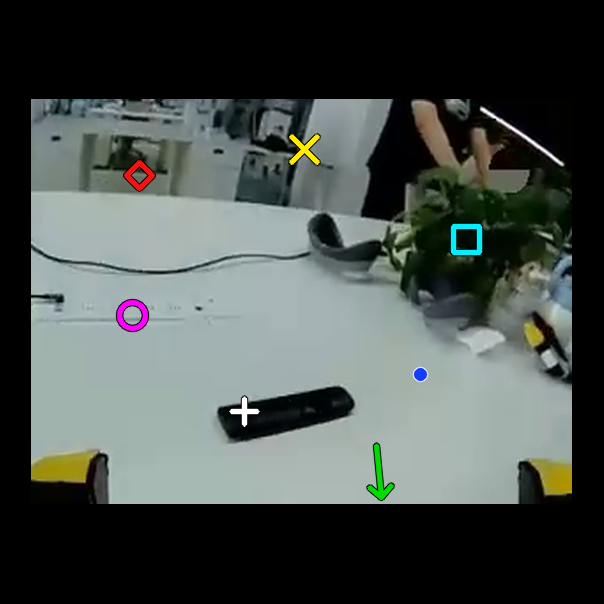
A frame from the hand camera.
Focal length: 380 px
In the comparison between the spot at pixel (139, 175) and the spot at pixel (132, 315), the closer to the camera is the spot at pixel (132, 315).
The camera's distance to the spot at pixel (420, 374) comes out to 19.8 inches.
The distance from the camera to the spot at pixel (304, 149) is 112.8 inches.
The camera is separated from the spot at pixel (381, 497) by 12.1 inches.
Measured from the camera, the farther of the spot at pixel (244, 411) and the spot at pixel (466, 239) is the spot at pixel (466, 239).
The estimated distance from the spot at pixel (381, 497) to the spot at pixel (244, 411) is 6.2 inches.
